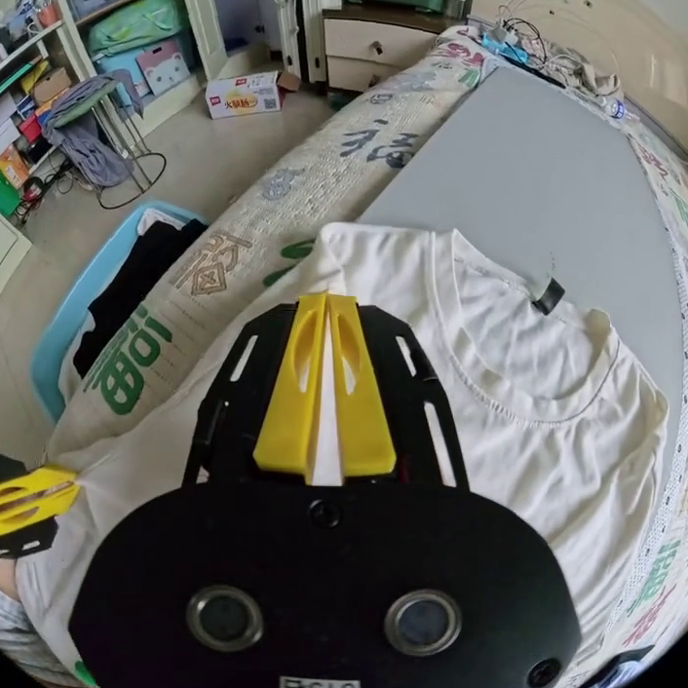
Which sits closer to the camera, the spot at pixel x=262, y=65 or the spot at pixel x=426, y=338, in this frame? Answer in a sentence. -> The spot at pixel x=426, y=338 is in front.
Which is further into the scene, the spot at pixel x=224, y=74 or the spot at pixel x=113, y=185? Answer in a sentence. -> The spot at pixel x=224, y=74 is further away.
Checking: how far is the spot at pixel x=134, y=439 from my camera right now? Answer in a sentence. -> I'd say 6.1 inches.
Measure the spot at pixel x=224, y=74 to the spot at pixel x=262, y=65, straight line. Tell me briefly. -> Somewhere around 13.5 inches.
the depth at the spot at pixel x=534, y=464? Answer in a sentence. -> It's roughly 6.2 inches from the lens.
Camera-to-spot at pixel x=561, y=417 range? Answer in a sentence. -> The spot at pixel x=561, y=417 sits about 6.6 inches away.
